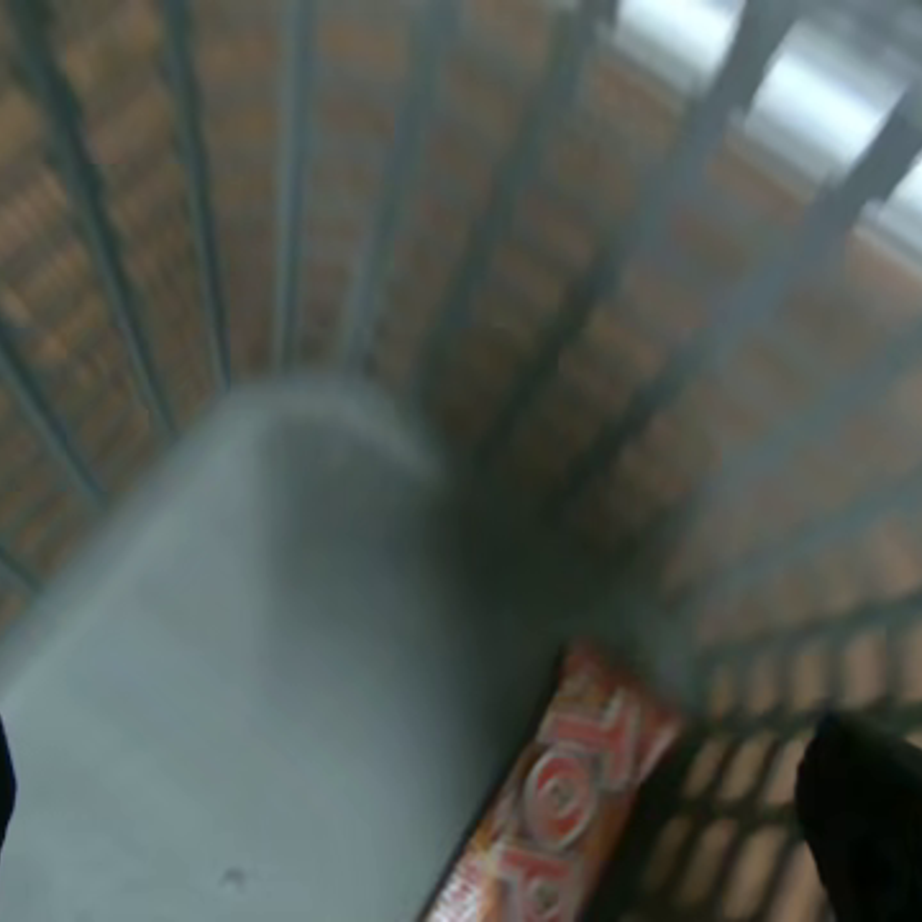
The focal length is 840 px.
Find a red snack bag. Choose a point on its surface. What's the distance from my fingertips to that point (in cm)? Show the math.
Where the fingertips would meet: pixel (392, 756), depth ≈ 9.5 cm
Red snack bag: pixel (523, 879), depth ≈ 28.2 cm
Forward = object depth − fingertip depth = 28.2 − 9.5 = 18.7 cm
Right of the fingertips ≈ 4.3 cm
Down from the fingertips ≈ 10.8 cm
Distance = √(forward² + right² + down²) = √(18.7² + 4.3² + 10.8²) = 22.0 cm
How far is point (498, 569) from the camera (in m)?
0.34
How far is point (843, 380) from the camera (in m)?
0.21
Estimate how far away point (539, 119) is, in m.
0.20
